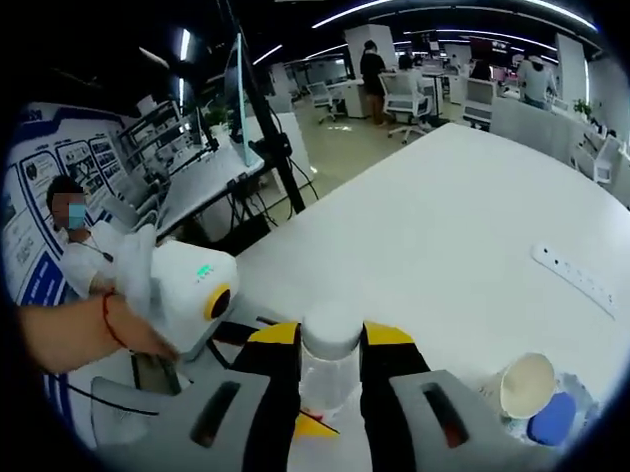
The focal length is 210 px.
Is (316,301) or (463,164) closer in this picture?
(316,301)

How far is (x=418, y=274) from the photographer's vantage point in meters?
0.281

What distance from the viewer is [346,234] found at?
15.10 inches

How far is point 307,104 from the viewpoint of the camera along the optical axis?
4146 mm

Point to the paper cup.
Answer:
[527,385]

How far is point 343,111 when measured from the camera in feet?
12.673

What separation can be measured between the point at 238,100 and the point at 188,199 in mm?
209

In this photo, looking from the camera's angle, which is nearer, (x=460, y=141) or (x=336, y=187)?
(x=460, y=141)

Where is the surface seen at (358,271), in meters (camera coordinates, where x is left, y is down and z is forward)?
(-0.067, 0.055, 0.318)

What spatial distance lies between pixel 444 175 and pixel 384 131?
9.610 feet

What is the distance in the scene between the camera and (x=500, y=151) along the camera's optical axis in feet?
1.490

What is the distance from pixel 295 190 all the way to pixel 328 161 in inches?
81.08

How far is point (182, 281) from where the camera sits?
0.332 ft

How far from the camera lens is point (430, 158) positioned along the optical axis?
50.5 centimetres

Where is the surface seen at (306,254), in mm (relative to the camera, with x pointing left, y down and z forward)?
(15, 33, 375)

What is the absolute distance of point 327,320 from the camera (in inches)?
4.01

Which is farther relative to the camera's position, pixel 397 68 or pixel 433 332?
pixel 397 68

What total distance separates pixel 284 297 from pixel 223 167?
11.78 inches
